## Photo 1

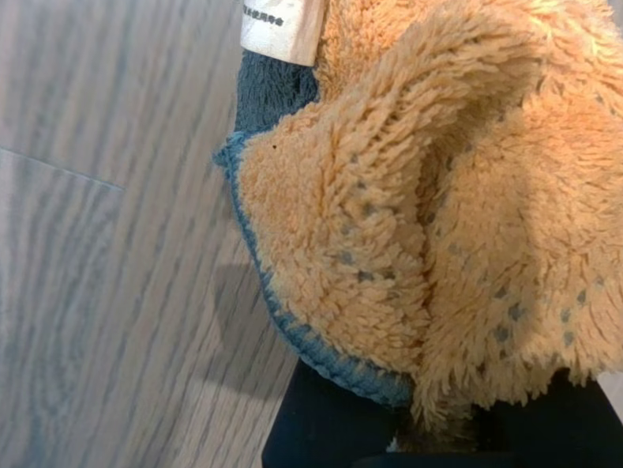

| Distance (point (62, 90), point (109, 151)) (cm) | 3 |
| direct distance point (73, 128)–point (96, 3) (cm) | 5 |
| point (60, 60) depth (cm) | 21 |
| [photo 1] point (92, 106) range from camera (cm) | 21 |
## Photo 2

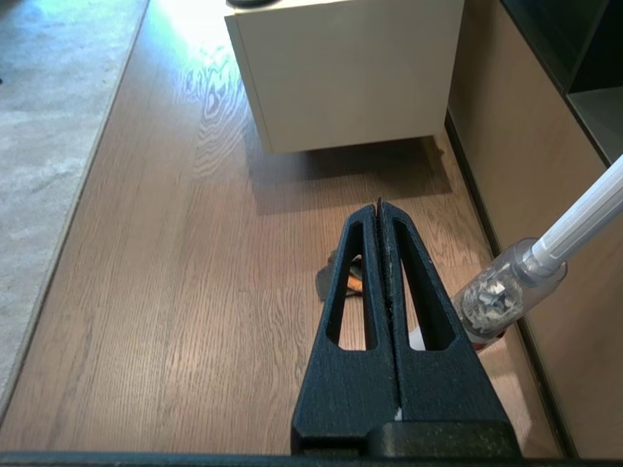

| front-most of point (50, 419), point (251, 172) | point (50, 419) |
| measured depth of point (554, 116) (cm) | 51 |
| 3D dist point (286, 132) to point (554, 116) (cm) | 49 |
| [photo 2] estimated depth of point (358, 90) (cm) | 76 |
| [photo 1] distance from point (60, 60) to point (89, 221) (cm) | 6 |
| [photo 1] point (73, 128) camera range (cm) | 21 |
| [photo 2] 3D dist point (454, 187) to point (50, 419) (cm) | 89 |
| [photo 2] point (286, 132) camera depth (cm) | 83 |
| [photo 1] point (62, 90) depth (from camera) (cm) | 21 |
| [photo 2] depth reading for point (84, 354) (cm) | 79 |
